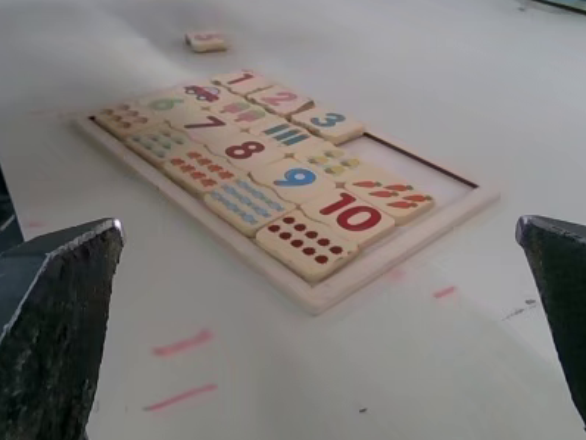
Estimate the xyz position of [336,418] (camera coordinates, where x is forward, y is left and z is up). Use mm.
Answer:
(176, -13, -60)

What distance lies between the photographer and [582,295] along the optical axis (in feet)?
0.28

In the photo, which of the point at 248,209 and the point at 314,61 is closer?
the point at 248,209

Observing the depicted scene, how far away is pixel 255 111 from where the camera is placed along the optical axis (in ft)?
1.09

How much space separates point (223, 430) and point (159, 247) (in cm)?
9.1

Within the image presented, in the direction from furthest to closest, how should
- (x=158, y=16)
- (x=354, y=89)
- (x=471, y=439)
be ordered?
(x=158, y=16), (x=354, y=89), (x=471, y=439)

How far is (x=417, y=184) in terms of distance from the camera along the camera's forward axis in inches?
11.15

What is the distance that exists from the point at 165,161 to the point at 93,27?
0.25 m

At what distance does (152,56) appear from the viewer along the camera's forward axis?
1.367 feet

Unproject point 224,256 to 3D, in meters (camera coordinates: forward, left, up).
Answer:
(0.235, 0.028, -0.015)

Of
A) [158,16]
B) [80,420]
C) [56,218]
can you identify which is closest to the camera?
[80,420]

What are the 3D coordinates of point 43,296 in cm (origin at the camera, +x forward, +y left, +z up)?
(6.9, 3.1, -0.9)

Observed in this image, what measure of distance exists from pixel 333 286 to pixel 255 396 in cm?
5.6

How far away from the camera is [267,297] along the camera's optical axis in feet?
0.71

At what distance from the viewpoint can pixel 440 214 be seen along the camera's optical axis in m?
0.26

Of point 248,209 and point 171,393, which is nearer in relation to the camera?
point 171,393

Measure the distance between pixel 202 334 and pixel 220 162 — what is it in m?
0.11

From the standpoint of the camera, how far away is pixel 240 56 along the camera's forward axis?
42.3 cm

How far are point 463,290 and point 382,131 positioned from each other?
0.433ft

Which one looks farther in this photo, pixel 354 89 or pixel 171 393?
pixel 354 89

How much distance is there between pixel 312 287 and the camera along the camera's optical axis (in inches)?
8.58

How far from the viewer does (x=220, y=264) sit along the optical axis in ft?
0.76

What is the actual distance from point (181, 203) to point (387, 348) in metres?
0.11
